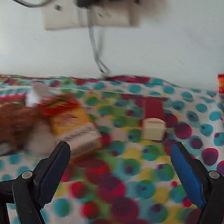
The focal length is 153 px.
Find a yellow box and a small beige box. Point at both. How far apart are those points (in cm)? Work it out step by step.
Yellow box: at (76, 128), depth ≈ 18.8 cm
Small beige box: at (154, 129), depth ≈ 19.2 cm
Difference in the image plane ≈ 10.0 cm
Depth difference = 19.2 - 18.8 = 0.4 cm
Straight-line distance = √(difference in the image plane² + depth difference²) = √(10.0² + 0.4²) = 10.0 cm
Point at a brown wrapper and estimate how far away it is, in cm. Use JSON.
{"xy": [4, 128], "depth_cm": 13.7}
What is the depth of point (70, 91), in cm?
29.0
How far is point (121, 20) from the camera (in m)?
0.225
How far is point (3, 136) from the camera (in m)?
0.132
